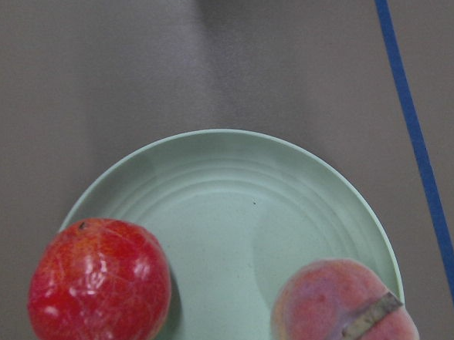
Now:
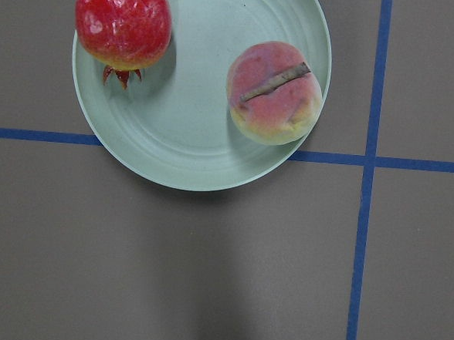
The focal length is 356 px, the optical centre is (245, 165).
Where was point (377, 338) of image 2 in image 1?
out of view
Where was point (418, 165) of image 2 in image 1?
out of view
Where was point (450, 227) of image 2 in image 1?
out of view
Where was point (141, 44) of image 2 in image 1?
[135, 333]
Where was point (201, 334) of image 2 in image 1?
out of view
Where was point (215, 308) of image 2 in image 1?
out of view
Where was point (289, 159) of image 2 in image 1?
out of view
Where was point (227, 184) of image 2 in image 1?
out of view
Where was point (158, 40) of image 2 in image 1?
[157, 311]
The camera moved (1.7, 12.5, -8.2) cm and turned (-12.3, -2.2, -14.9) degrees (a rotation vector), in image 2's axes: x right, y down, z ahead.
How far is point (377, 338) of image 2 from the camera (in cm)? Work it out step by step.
In image 1: out of view, so can't triangulate
Estimated depth ≈ 35.7 cm
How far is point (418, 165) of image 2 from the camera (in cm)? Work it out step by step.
In image 1: out of view, so can't triangulate
Estimated depth ≈ 34.3 cm
